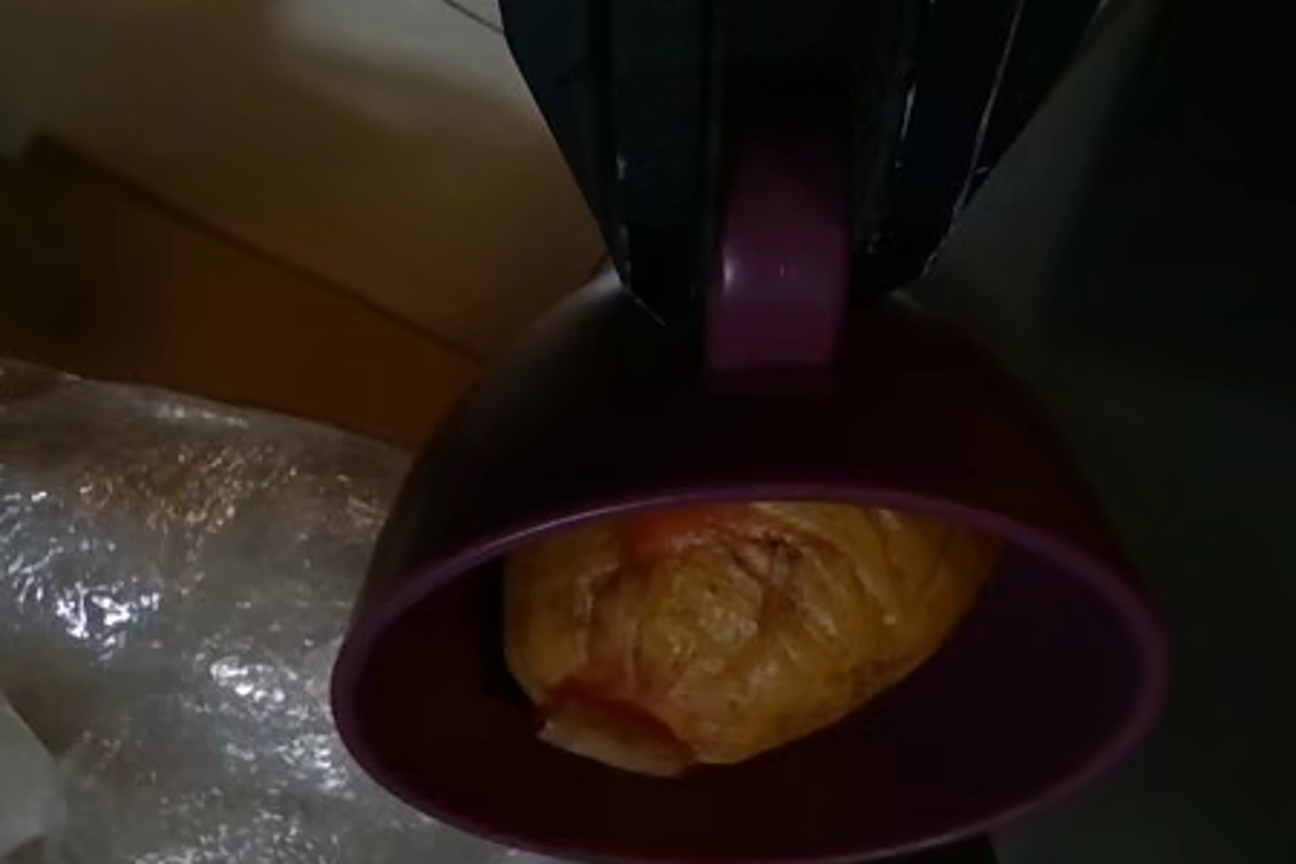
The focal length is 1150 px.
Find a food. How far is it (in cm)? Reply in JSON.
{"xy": [718, 632], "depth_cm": 14.0}
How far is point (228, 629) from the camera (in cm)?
62.3
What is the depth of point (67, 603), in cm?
61.6
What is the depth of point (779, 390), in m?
0.095
